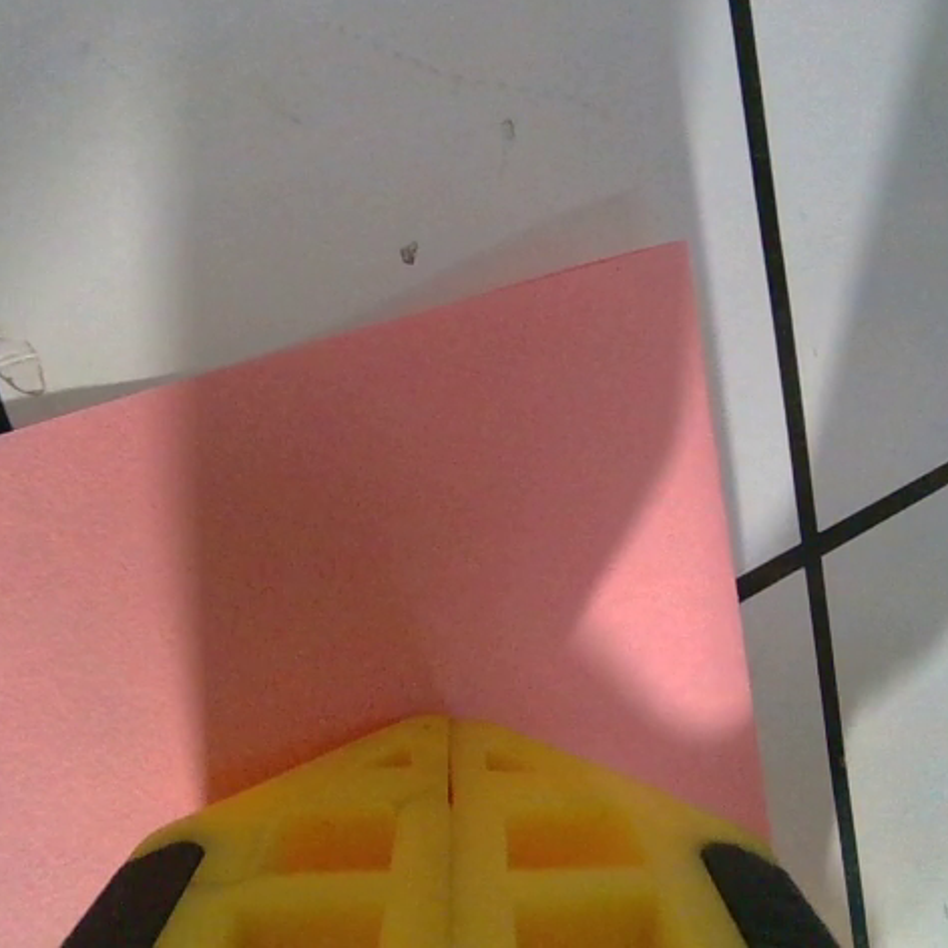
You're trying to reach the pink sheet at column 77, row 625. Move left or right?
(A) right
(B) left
(B)

